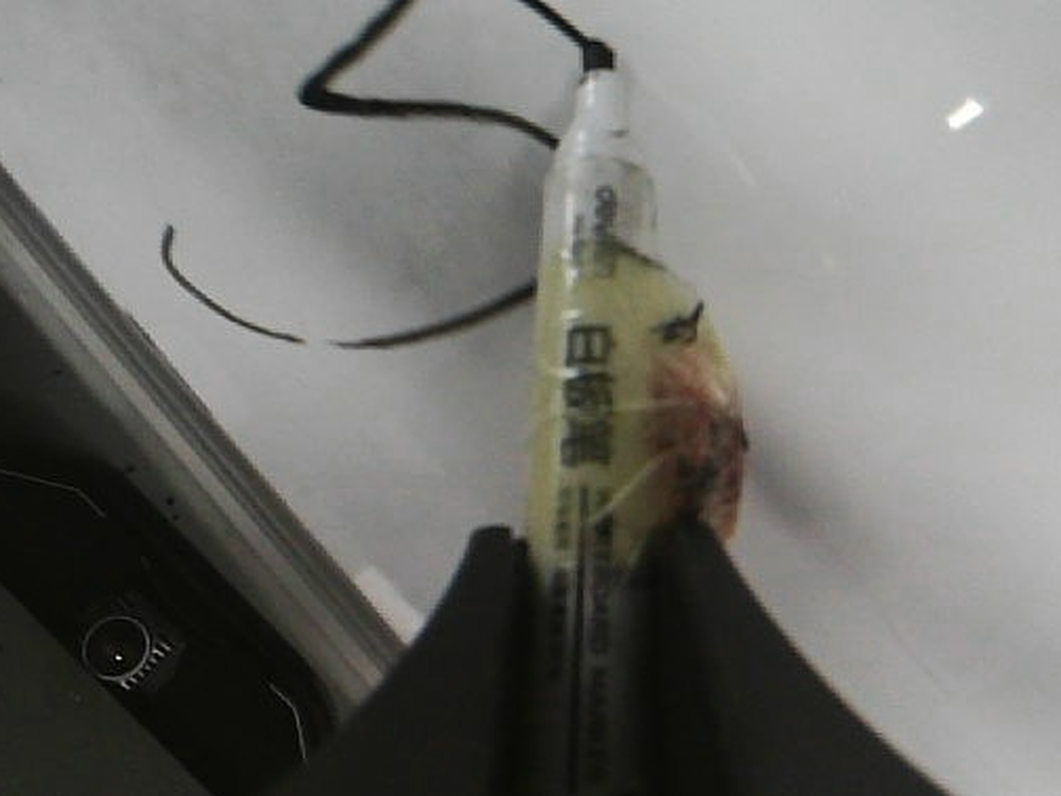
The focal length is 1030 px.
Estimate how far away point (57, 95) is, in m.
0.203
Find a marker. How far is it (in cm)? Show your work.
Position in the image: (634, 407)
Edge pixels: (531, 449), (741, 459)
Apparent size = √((741 - 531)² + (459 - 449)²) = 210 px
Actual size ≈ 2.6 cm
Depth = focal length × actual size / apparent size = 1030 × 2.6 / 210 = 12.8 cm
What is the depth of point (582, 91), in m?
0.152
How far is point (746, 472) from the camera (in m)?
0.170
